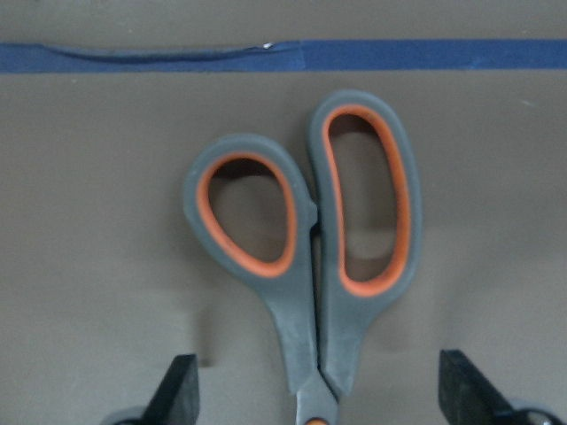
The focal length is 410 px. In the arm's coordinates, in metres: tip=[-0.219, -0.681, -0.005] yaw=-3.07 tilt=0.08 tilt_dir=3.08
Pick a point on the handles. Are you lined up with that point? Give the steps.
Handles: pixel (291, 297)
Spot straight below the gripper: (315, 361)
Error right in the image ≈ -0.010 m
Error up in the image ≈ 0.031 m
Image right, in the arm's axes = (cos(yaw), sin(yaw)) = (cos(-3.07), sin(-3.07)) = (-0.997, -0.072)
Image up, in the arm's axes = (-sin(yaw), cos(yaw)) = (0.072, -0.997)
Move = error right · image right + error up · image up = -0.010 · (-0.997, -0.072) + 0.031 · (0.072, -0.997) = (0.012, -0.030) m
Goal = tip + move = (-0.219, -0.681) + (0.012, -0.030) = (-0.207, -0.711) m
Distance to move = √(0.012² + (-0.030)²) = 0.032 m
Lined up (within 0.02 m)? 0.032 ≥ 0.02, so no
